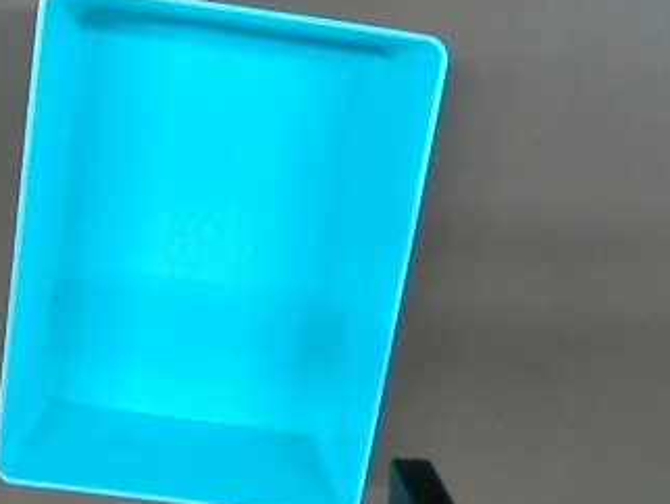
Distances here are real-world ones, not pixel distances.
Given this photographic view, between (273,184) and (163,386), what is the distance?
17.3cm

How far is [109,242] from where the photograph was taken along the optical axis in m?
0.565

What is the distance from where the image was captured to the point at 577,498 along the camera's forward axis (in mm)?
680

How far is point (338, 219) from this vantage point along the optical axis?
58.5cm

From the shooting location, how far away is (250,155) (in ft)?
1.855

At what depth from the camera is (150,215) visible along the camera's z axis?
56.5 centimetres

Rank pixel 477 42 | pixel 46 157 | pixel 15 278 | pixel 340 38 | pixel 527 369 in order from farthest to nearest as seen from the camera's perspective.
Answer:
pixel 527 369 → pixel 477 42 → pixel 340 38 → pixel 46 157 → pixel 15 278

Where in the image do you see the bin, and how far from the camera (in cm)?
[26, 244], 45.4 cm

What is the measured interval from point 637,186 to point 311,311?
25.4 centimetres

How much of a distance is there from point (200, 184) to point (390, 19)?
17.5 cm

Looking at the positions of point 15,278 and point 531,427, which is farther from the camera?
point 531,427

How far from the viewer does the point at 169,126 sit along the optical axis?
1.808 ft

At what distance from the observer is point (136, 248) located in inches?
22.44

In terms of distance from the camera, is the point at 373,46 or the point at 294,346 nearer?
the point at 373,46

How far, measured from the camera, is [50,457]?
1.710 ft

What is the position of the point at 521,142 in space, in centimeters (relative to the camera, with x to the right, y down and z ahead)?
(13.1, -7.9, 59.7)

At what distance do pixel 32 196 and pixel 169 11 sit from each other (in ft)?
0.511

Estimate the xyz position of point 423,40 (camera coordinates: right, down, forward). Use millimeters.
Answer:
(47, -115, 442)
